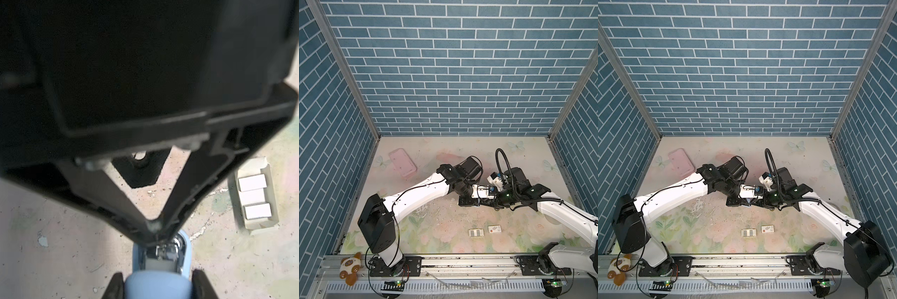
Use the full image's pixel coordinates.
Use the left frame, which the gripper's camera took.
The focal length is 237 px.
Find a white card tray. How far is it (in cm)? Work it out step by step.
Position in the image: (259, 227)
Edges: (237, 198), (274, 192)
Size in the image = √((274 - 237)² + (198 - 192)²) = 37 px
True size ≈ 3.7 cm
Distance from the camera = focal length · true size / size in the image = 237 · 3.7 / 37 = 23.7 cm
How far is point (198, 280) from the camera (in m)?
0.076
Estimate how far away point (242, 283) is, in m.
0.240
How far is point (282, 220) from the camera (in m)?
0.240
